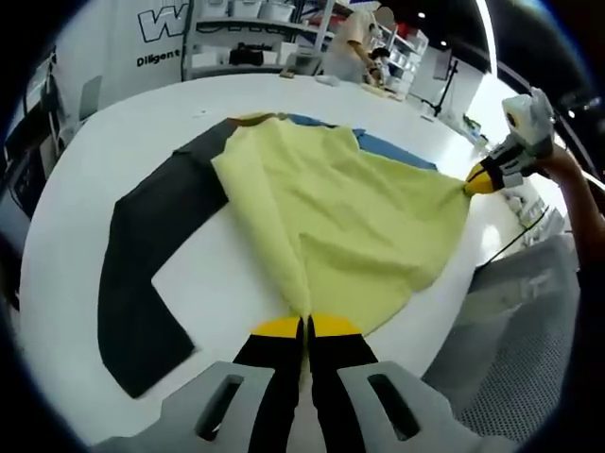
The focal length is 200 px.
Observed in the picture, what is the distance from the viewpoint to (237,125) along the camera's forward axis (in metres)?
0.328

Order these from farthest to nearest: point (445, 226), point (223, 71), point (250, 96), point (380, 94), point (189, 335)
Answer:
point (223, 71) > point (380, 94) > point (250, 96) > point (445, 226) > point (189, 335)

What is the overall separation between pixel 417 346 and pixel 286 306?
0.133 metres

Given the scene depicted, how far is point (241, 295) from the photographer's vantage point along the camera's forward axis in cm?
15.2

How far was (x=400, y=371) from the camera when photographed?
0.171 ft

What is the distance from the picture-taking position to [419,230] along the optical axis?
0.229 metres

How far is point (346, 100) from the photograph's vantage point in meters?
0.671

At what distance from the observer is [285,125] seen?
0.332 meters

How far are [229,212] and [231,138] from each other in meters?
0.159

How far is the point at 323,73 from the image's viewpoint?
1107mm

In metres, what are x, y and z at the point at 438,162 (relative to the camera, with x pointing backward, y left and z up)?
(-0.471, -0.381, 0.183)

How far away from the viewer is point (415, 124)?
751 mm

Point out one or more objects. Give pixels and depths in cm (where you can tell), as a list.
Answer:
- dark grey sleeve (142,245): 15.0 cm
- round white table (217,283): 15.4 cm
- wall sign (180,19)
- blue sleeve (397,149): 43.0 cm
- person (354,38)

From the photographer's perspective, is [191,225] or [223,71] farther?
[223,71]

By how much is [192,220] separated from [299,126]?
0.263m

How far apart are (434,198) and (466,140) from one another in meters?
1.738

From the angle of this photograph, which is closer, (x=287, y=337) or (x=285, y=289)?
(x=287, y=337)

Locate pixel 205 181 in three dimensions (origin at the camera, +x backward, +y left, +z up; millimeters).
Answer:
(-223, 126, 55)
